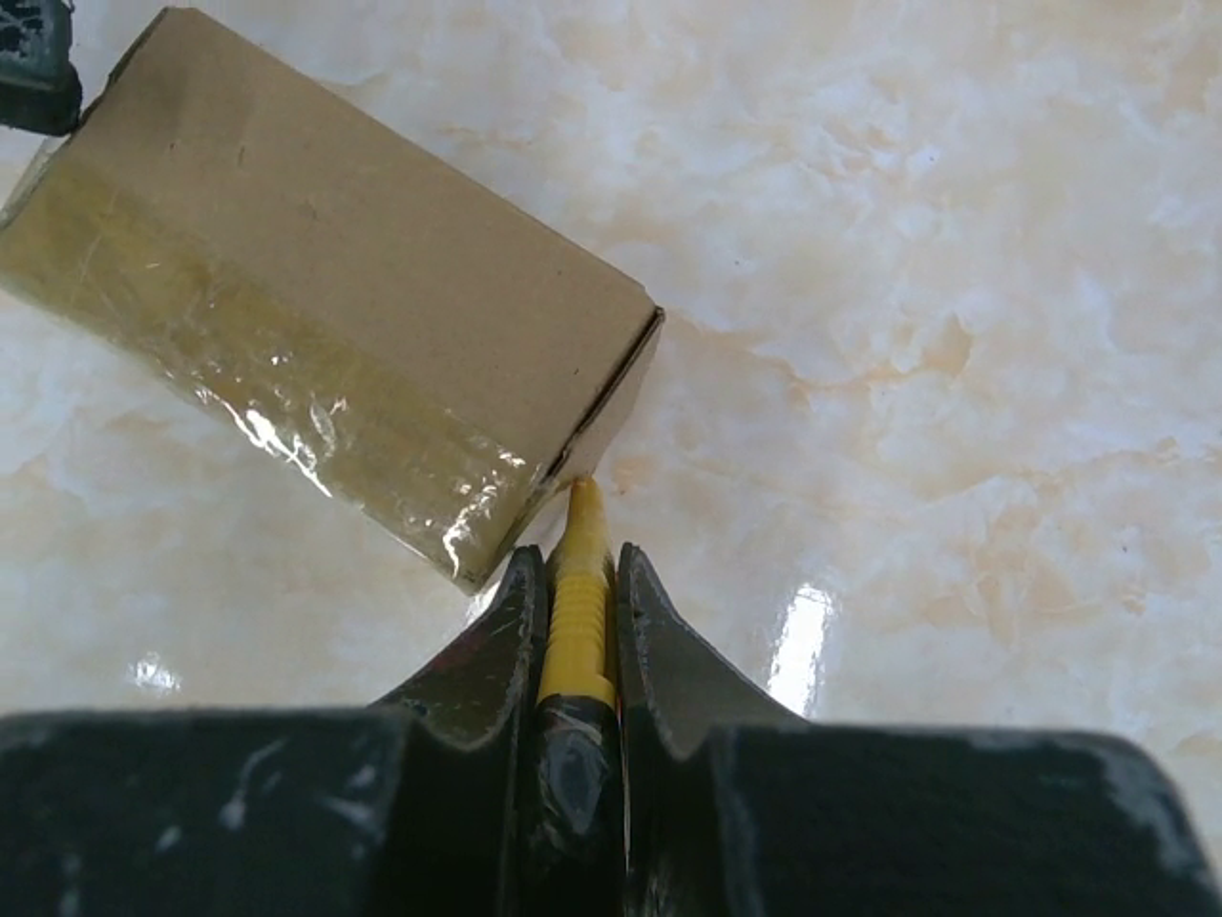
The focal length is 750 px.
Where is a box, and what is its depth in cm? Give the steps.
Pixel: (401, 335)
Edge pixels: (239, 429), (421, 151)
Apparent size = √((421 - 239)² + (429 - 151)²) = 332 px
Physical size ≈ 6.0 cm
Distance = focal length · physical size / apparent size = 750 · 6.0 / 332 = 13.6 cm
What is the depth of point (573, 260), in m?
0.137
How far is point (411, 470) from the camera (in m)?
0.132
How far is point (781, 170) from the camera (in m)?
0.248
